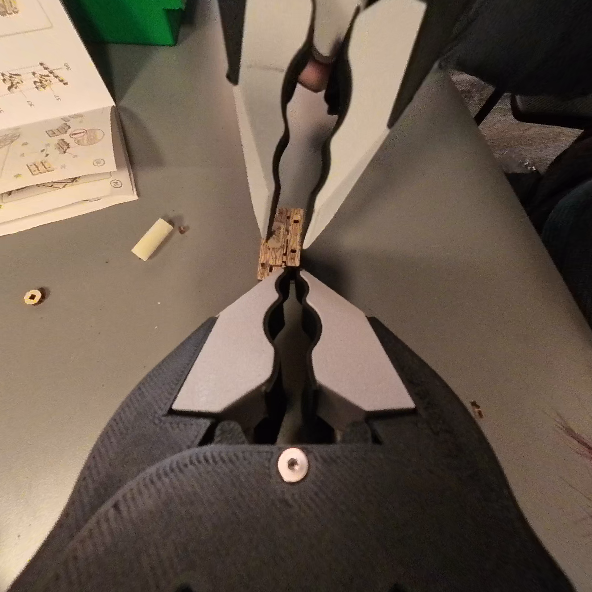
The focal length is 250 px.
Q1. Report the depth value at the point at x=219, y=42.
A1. 217 millimeters

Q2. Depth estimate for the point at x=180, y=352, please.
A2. 80 millimeters

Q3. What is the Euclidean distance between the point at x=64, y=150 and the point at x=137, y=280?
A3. 93 millimeters

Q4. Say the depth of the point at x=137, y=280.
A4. 153 millimeters

